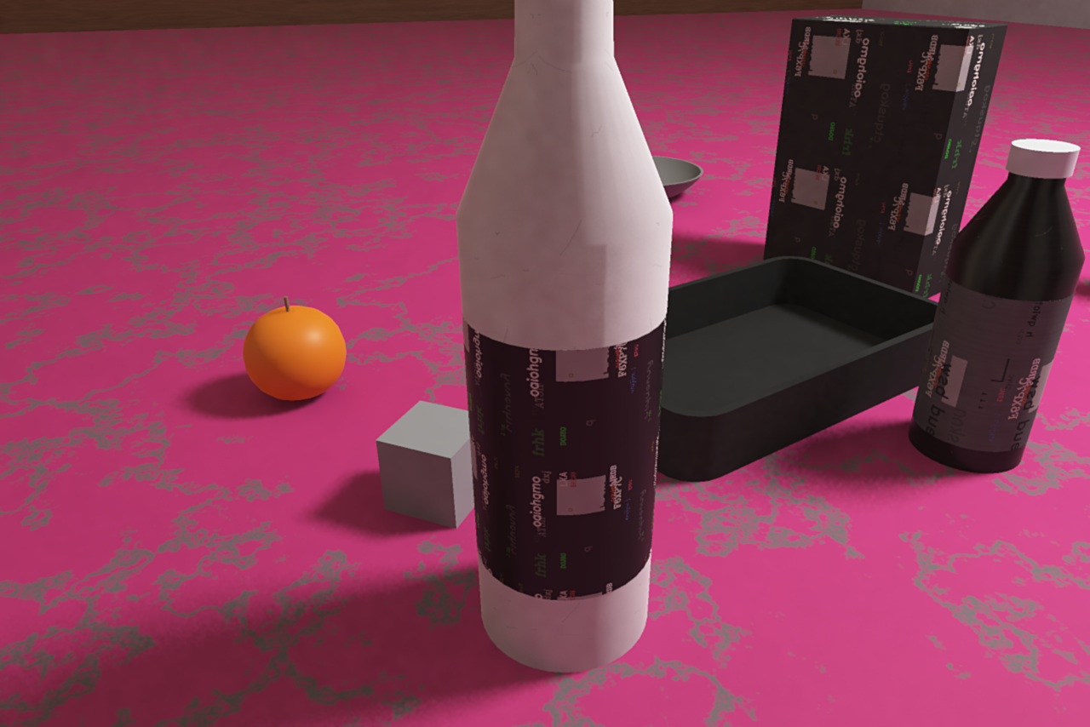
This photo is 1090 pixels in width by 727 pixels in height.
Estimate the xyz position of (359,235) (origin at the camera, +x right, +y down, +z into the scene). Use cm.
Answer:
(-20.1, -13.9, 85.5)

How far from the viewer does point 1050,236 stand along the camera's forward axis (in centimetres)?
39.5

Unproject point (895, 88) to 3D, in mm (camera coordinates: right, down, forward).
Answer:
(275, -216, 620)

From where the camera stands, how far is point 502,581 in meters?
0.319

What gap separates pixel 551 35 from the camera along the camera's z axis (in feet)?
0.781

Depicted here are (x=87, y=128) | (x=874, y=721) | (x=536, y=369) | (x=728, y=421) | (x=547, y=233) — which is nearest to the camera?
(x=547, y=233)

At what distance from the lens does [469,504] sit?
0.424 meters

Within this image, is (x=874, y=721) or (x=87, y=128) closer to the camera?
(x=874, y=721)

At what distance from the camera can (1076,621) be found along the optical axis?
13.83 inches

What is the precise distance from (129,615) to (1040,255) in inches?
18.53

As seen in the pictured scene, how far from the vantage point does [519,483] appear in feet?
0.953

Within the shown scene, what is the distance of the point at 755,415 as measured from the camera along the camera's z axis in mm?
448

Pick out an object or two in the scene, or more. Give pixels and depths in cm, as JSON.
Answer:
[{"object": "box", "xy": [880, 143], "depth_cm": 64.3}, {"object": "cube", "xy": [427, 465], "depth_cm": 40.2}]

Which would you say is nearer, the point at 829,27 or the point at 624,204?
the point at 624,204

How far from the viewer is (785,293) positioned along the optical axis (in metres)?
0.663

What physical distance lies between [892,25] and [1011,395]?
0.331 m

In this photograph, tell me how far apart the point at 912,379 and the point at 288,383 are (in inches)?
16.33

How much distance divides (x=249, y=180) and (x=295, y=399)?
657 mm
